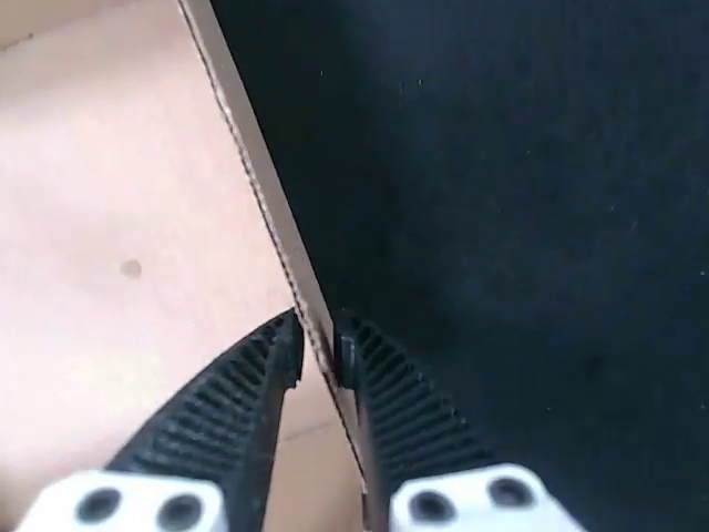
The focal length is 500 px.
- Depth of point (137, 403) from the viewer? No need to be exact.
- Approximately 17cm.
- what is distance of point (543, 102) to the camera
No need to be exact.
- Approximately 14cm.
- Need depth of point (216, 229) from the camera. No need to be exact.
- Approximately 16cm.
